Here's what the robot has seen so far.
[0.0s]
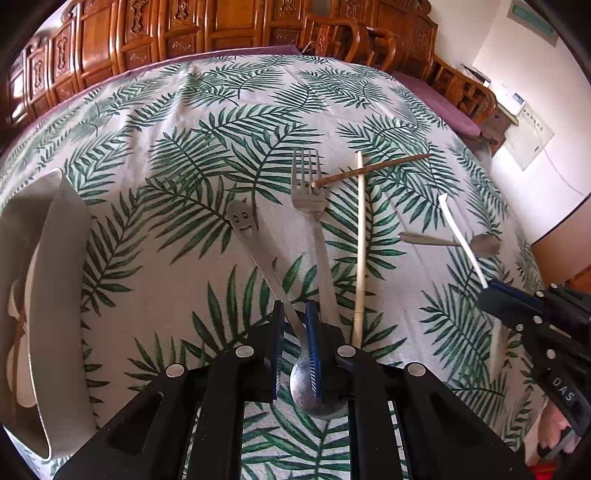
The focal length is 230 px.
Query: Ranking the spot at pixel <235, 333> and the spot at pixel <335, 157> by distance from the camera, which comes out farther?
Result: The spot at pixel <335, 157>
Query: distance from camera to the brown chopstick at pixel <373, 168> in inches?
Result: About 7.9 in
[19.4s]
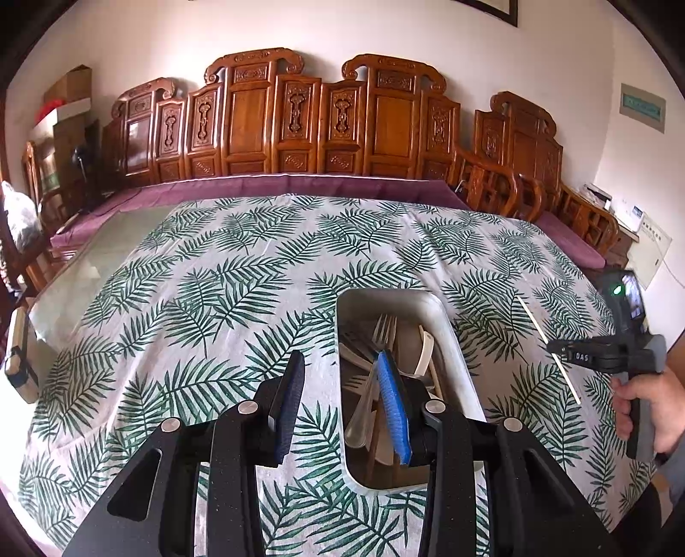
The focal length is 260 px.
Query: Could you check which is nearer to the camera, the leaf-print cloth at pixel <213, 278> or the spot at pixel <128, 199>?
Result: The leaf-print cloth at pixel <213, 278>
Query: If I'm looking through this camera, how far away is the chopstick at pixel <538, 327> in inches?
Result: About 13.4 in
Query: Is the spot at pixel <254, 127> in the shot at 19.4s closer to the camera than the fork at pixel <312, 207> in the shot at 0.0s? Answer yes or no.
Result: No
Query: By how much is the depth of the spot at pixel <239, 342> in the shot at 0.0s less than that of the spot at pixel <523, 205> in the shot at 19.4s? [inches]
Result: 26.9 in
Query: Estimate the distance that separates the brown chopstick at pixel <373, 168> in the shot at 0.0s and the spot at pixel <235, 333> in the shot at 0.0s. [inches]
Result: About 7.3 in
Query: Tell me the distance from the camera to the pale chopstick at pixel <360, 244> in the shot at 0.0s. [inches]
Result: About 6.3 in
